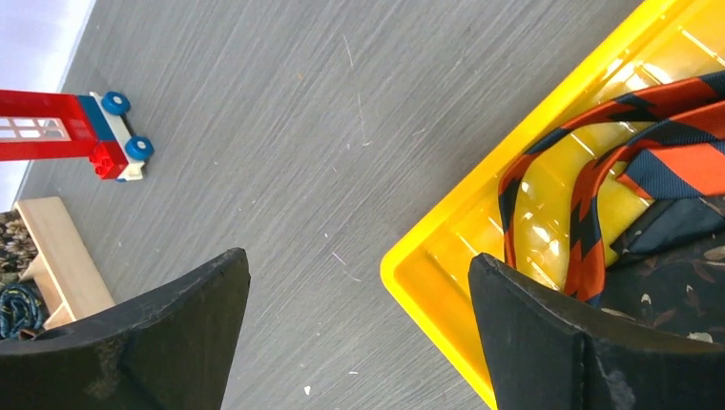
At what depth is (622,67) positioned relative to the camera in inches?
10.25

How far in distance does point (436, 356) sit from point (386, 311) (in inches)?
2.26

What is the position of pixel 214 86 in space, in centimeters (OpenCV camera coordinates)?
(-15.4, -12.3, 43.0)

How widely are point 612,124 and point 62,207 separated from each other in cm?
67.7

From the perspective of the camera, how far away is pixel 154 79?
469mm

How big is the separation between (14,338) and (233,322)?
2.026 ft

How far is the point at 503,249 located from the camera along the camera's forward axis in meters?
0.310

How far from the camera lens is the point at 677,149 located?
0.244 meters

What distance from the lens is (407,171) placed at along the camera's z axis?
13.52 inches

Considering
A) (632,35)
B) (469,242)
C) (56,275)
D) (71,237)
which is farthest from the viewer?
(71,237)

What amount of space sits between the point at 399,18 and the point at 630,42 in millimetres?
175

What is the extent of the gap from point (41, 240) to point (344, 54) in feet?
1.584

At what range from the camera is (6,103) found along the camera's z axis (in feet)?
1.320

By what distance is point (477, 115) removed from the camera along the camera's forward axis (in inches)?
12.29

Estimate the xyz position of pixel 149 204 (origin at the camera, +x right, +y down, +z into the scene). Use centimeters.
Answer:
(-26.1, 0.0, 50.4)

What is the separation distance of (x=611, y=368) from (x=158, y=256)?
0.535 m

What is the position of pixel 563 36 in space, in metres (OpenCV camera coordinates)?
(0.137, -0.115, 0.279)

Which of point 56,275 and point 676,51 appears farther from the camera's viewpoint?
point 56,275

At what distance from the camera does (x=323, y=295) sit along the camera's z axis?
0.402 meters

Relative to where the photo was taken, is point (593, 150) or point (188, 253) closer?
point (593, 150)

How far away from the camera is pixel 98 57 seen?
51.0 centimetres

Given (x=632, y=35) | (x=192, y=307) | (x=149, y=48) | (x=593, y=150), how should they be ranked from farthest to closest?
(x=149, y=48), (x=593, y=150), (x=632, y=35), (x=192, y=307)

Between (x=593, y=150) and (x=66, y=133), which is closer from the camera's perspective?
(x=593, y=150)
